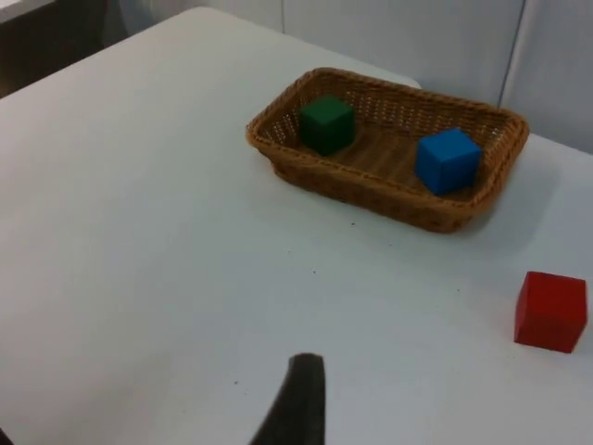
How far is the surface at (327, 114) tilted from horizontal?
1 deg
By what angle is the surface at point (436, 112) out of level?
72 deg
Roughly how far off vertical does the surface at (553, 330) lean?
2 deg
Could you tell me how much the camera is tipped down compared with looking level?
44 deg
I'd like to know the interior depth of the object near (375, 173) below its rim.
55mm
